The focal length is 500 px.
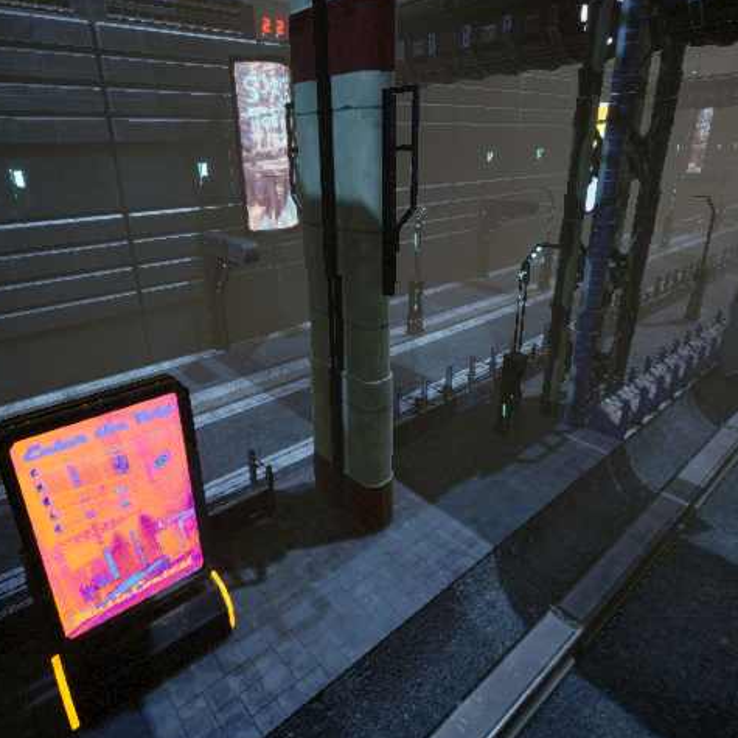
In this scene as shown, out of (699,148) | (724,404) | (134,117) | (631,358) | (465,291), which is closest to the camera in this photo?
(134,117)

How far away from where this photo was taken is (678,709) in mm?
9134

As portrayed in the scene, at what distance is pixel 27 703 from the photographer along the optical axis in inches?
315

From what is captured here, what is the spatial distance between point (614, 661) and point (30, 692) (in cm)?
1011

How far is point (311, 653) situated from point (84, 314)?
14231 millimetres

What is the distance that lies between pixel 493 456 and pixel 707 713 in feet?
21.0

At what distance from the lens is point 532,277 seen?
104 feet

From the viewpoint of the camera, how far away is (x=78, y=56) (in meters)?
14.7

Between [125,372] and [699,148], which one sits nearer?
[125,372]

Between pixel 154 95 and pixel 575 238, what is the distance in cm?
1470

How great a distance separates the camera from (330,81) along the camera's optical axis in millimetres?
8091

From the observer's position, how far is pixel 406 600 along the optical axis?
9740mm

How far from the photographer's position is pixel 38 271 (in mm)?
15920

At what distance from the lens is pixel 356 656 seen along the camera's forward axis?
874 cm

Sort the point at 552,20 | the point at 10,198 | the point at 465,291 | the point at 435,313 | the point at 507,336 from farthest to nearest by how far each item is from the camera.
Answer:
the point at 465,291, the point at 435,313, the point at 507,336, the point at 10,198, the point at 552,20

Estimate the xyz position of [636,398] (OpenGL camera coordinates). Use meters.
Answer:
(8.28, -0.85, -15.88)

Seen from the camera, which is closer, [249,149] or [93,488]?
[93,488]

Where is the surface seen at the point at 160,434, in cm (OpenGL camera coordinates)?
(-631, -192, -1501)

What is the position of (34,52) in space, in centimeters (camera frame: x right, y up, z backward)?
(-1009, 958, -1395)

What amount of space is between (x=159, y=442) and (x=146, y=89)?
39.8 feet

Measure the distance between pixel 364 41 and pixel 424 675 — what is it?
10645 millimetres

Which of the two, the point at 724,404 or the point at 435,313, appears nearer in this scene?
the point at 724,404

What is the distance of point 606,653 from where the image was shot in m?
10.0
